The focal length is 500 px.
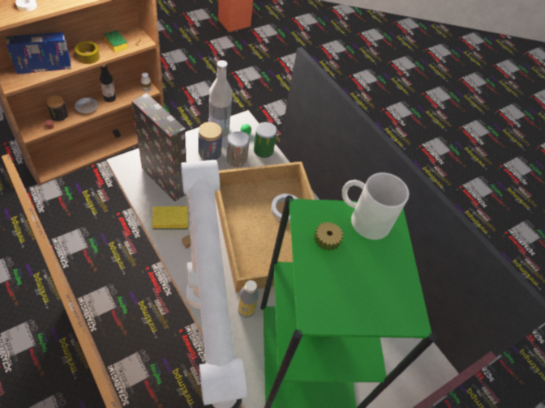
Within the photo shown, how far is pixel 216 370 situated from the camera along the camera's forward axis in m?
0.857

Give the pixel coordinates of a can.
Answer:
(238, 149)

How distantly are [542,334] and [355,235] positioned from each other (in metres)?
1.896

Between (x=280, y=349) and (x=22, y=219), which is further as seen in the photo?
(x=22, y=219)

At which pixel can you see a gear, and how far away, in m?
[328, 236], 0.944 m

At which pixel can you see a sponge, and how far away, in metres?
(169,218), 1.546 metres

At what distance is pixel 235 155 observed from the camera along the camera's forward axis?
168.1 centimetres

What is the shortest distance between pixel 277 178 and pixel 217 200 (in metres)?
0.242

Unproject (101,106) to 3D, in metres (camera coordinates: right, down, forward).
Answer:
(-0.860, -0.492, 2.512)

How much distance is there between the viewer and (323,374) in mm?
1073

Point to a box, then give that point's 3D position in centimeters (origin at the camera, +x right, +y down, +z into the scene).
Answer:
[160,145], at (-32.8, -17.2, 145.9)

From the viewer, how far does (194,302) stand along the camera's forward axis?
4.554 feet

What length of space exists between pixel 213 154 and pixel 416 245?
74.4 centimetres

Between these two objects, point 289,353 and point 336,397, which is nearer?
point 289,353

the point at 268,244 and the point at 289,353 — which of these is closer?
the point at 289,353

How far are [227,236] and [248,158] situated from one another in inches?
15.41

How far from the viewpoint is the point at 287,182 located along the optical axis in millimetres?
1718

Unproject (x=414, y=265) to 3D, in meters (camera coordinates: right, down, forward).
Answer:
(0.271, 0.116, 0.956)

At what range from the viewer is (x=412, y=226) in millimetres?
1634

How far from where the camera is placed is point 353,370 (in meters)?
1.086

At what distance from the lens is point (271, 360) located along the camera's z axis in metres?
1.341
